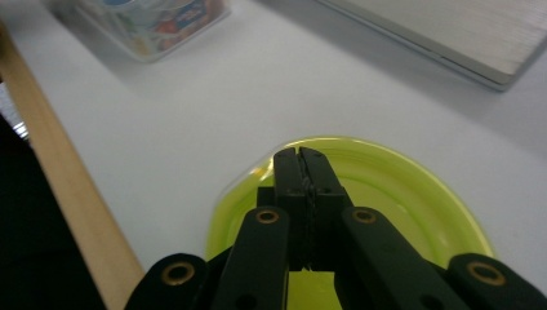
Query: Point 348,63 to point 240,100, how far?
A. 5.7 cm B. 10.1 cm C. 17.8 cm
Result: B
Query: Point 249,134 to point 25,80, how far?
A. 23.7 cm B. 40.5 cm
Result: A
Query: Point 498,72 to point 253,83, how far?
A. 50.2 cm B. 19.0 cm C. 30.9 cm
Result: B
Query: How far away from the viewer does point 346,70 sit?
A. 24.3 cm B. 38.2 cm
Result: A
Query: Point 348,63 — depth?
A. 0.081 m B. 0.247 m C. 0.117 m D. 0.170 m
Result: B
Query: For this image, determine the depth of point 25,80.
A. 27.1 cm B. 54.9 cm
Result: A
